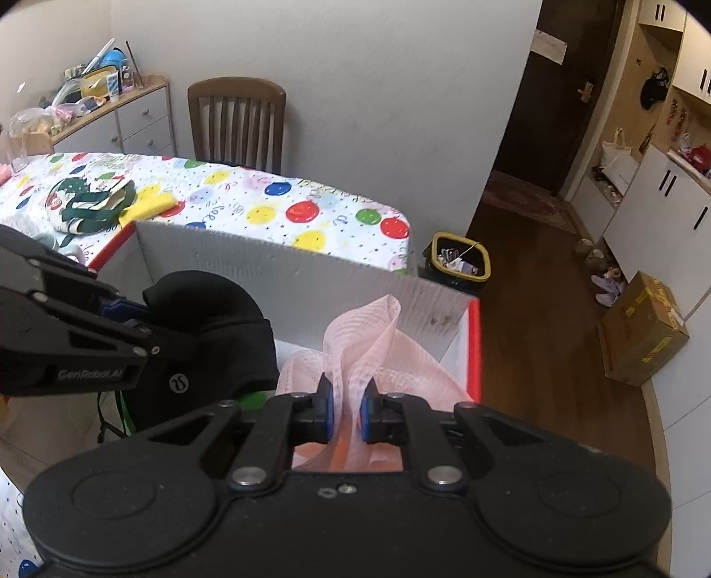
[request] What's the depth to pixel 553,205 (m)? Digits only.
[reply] 2.292
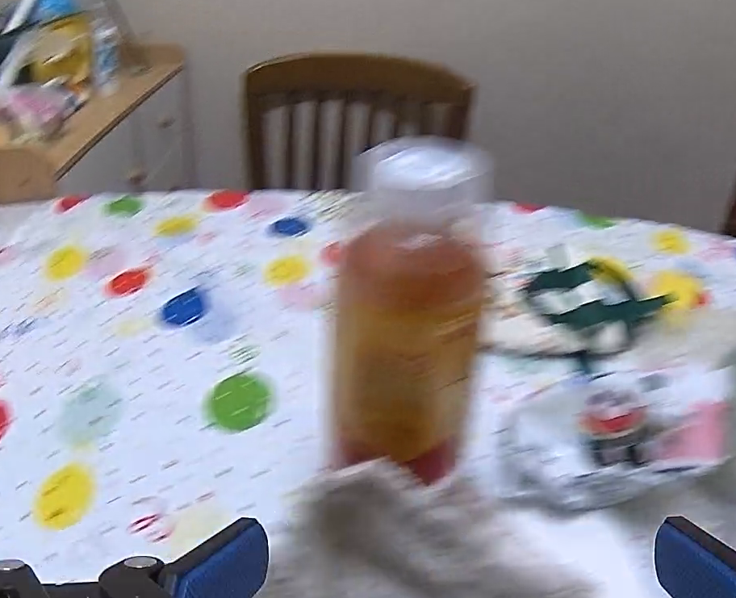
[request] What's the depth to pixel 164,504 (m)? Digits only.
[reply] 0.306
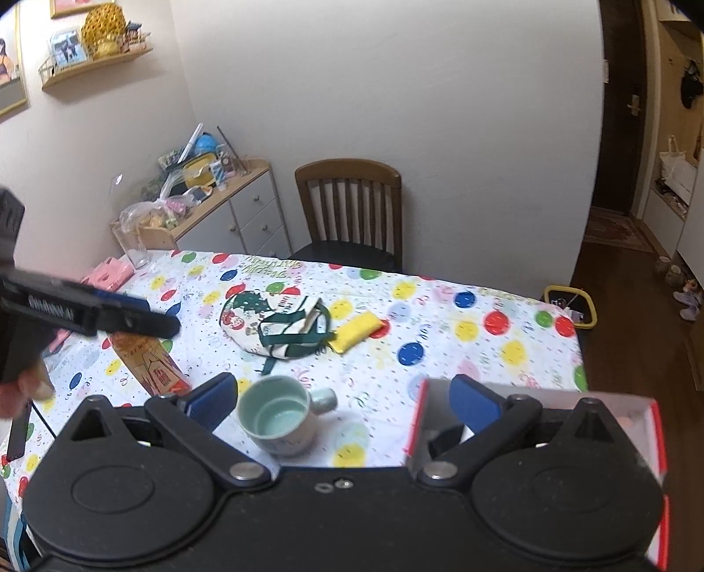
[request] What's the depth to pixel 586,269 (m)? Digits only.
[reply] 1.653
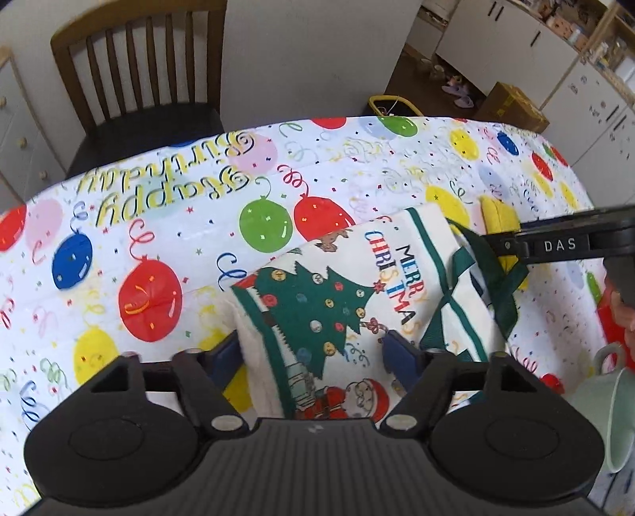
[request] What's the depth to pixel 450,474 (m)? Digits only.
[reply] 0.040
